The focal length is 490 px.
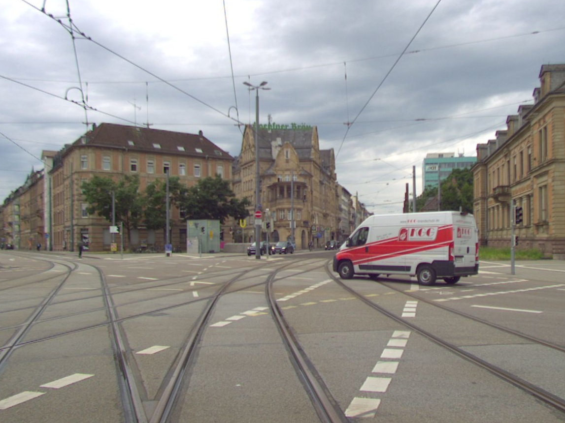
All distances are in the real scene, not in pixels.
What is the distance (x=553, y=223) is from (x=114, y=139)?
63633 millimetres

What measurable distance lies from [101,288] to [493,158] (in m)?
51.7

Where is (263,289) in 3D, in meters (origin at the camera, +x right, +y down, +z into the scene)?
(-0.53, 2.17, 13.98)

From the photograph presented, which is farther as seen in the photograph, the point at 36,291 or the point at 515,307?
the point at 36,291

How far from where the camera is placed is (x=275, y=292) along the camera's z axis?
43.4 ft

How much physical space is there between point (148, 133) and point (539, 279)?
72.7 m

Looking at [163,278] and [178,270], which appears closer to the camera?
[163,278]

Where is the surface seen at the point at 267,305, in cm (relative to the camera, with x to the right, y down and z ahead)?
(-32, 204, 1084)

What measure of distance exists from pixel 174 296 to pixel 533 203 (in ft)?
108

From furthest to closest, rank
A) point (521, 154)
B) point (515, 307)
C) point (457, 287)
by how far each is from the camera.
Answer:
point (521, 154) > point (457, 287) > point (515, 307)

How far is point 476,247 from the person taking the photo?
1498 cm

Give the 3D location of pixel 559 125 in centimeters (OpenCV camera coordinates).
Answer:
(1842, -558, 3189)

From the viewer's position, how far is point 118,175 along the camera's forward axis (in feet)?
251

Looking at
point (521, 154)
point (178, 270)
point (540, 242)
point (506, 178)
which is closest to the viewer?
point (178, 270)

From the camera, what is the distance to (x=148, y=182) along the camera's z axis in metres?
69.6

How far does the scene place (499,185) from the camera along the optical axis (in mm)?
47836

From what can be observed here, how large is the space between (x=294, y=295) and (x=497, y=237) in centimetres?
806

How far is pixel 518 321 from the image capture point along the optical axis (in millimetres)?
8185

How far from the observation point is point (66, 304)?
11.4 m

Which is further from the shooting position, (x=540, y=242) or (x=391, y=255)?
(x=540, y=242)

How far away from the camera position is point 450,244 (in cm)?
1555

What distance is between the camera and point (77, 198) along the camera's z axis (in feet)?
245

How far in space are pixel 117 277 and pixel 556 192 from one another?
27.7 m
